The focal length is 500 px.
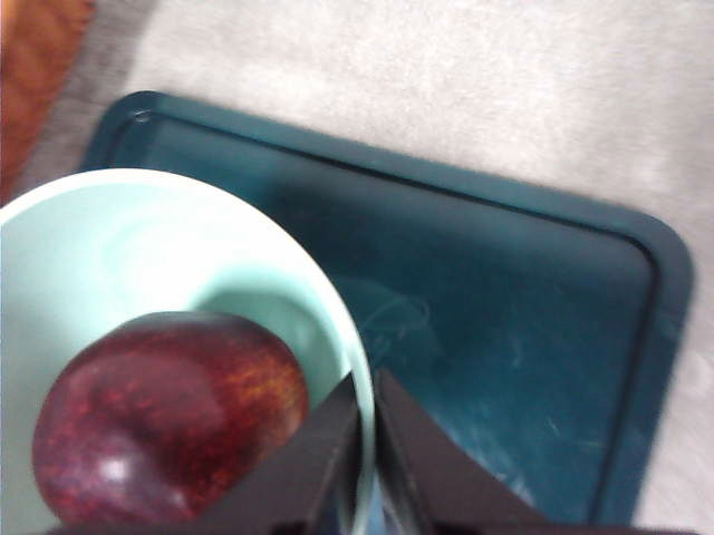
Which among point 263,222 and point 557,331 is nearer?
point 263,222

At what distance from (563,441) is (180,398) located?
0.140 metres

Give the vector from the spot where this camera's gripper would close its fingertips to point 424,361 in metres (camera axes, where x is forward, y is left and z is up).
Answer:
(0.076, -0.022, -0.008)

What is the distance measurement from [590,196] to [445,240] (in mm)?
59

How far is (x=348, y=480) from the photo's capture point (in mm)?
96

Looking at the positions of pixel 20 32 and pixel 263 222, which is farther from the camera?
pixel 20 32

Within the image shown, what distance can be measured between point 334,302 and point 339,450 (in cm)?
2.8

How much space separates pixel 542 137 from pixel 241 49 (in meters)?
0.146

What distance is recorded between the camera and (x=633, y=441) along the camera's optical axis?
0.587ft

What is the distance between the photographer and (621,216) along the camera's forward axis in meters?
0.190

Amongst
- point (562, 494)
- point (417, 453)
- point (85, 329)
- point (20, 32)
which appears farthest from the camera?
point (20, 32)

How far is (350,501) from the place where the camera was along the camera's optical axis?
0.100 m

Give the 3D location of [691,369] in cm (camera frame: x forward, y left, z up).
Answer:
(18.3, -11.8, -3.8)

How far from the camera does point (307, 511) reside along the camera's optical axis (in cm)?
6.9

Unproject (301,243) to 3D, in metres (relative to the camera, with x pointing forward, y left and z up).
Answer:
(0.217, 0.028, 0.010)

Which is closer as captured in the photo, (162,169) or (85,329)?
(85,329)

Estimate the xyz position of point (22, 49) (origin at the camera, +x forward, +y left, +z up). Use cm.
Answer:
(21.6, 14.8, 9.4)

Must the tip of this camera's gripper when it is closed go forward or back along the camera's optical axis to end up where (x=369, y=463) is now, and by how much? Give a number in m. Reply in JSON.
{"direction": "back", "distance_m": 0.021}

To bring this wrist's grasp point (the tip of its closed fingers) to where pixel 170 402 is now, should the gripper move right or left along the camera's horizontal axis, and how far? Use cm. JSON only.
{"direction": "left", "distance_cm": 4.3}

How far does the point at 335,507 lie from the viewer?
3.27 inches

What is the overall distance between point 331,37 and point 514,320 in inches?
5.96

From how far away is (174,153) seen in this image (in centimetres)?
23.6

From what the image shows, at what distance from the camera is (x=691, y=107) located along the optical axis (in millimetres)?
197

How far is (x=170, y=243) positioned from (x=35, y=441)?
0.059 metres

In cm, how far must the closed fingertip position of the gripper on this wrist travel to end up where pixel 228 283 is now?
6.0

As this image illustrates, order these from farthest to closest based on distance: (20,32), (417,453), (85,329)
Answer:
(20,32) → (85,329) → (417,453)

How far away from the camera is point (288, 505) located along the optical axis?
70mm
